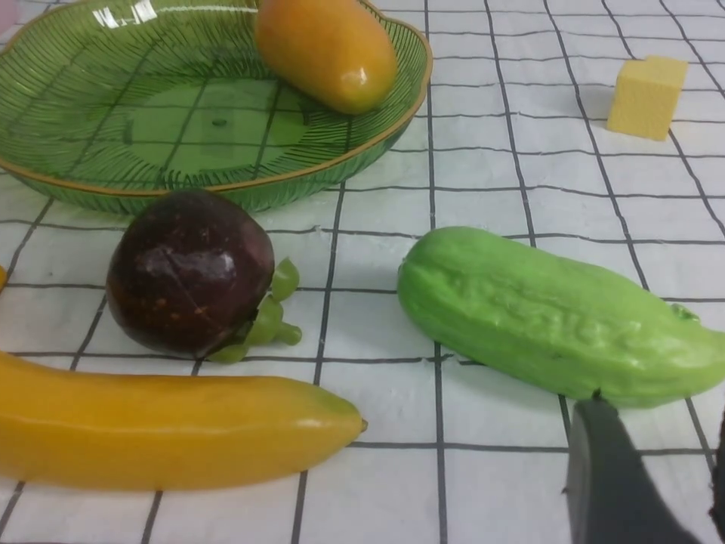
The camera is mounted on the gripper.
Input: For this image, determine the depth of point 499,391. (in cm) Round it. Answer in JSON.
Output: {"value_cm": 26}
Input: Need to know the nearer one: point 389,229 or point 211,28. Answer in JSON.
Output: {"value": "point 389,229"}
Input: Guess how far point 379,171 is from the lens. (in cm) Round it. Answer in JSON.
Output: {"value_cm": 38}
